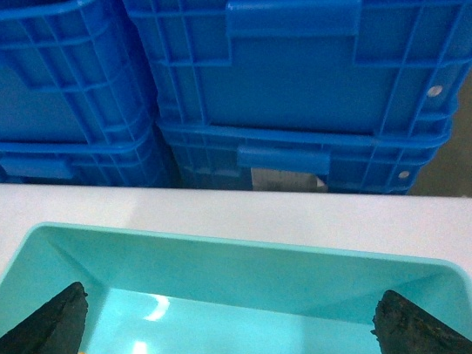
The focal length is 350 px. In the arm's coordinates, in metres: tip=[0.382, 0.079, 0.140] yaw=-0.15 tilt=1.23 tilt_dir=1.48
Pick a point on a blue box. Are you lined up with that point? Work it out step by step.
Blue box: at (368, 67)
Where the gripper would land, going straight down: below the picture
Offset right in the picture ≈ 0.122 m
Offset up in the picture ≈ 0.247 m
Picture right, in the arm's axes = (cos(yaw), sin(yaw)) = (cos(-0.15), sin(-0.15)) = (0.989, -0.149)
Picture up, in the arm's axes = (-sin(yaw), cos(yaw)) = (0.149, 0.989)
Move = offset right · picture right + offset up · picture up = 0.122 · (0.989, -0.149) + 0.247 · (0.149, 0.989) = (0.157, 0.226) m
New position = tip + move = (0.382, 0.079) + (0.157, 0.226) = (0.539, 0.305) m
Distance to move = √(0.157² + 0.226²) = 0.275 m
Lined up (within 0.02 m)? 0.275 ≥ 0.02, so no
